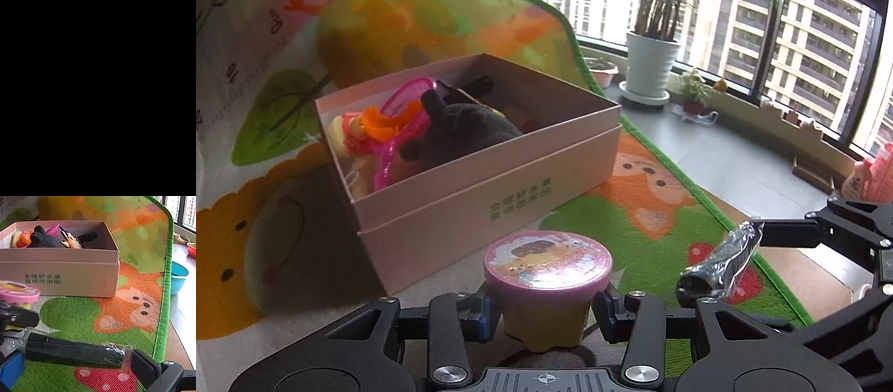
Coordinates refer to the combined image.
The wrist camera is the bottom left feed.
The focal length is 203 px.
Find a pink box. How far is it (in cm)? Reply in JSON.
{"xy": [47, 273], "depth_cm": 25.9}
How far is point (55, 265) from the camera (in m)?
0.25
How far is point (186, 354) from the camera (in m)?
0.20
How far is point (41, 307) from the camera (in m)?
0.26
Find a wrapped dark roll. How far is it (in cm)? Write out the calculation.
Pixel: (75, 351)
Edge pixels: (23, 344), (131, 359)
Apparent size = sqrt((131 - 23)**2 + (359 - 344)**2) = 109 px
Physical size ~ 7.1 cm
Distance from the camera = focal length * physical size / apparent size = 203 * 7.1 / 109 = 13.2 cm
